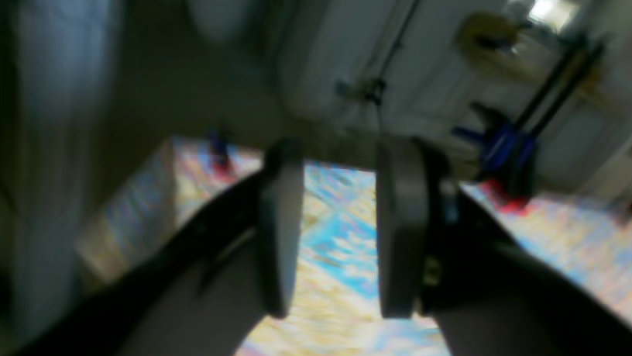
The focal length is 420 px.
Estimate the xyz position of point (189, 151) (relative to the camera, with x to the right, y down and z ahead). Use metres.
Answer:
(-0.117, -0.024, 0.408)

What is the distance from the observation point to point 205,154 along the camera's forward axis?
40.9 centimetres

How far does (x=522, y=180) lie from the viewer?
488 mm

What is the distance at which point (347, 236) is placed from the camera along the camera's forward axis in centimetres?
39.7

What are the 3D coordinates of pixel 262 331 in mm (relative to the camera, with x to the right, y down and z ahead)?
(-35, 103, 284)

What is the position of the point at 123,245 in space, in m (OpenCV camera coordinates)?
(-0.149, 0.053, 0.341)

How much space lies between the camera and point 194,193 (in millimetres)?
366

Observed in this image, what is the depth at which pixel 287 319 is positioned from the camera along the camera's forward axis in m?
0.297

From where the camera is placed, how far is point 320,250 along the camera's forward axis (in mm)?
368

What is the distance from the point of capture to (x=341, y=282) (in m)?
0.344

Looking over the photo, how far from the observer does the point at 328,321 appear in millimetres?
308

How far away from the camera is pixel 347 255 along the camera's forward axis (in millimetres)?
374
